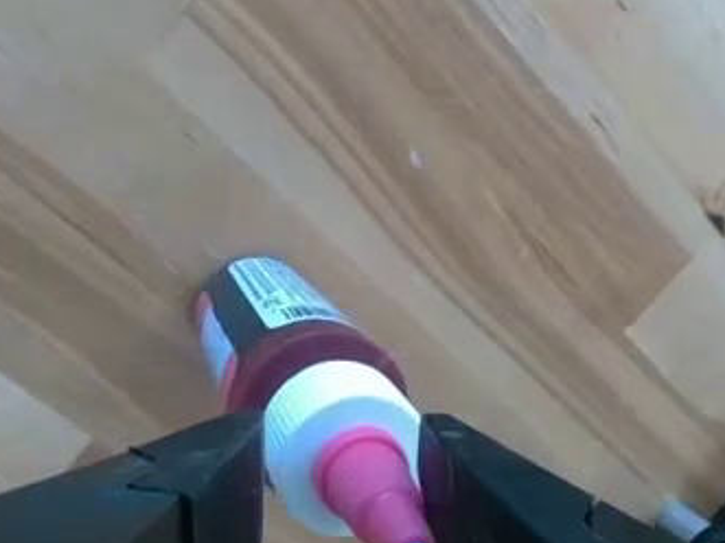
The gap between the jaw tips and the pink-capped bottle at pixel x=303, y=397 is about one centimetre.
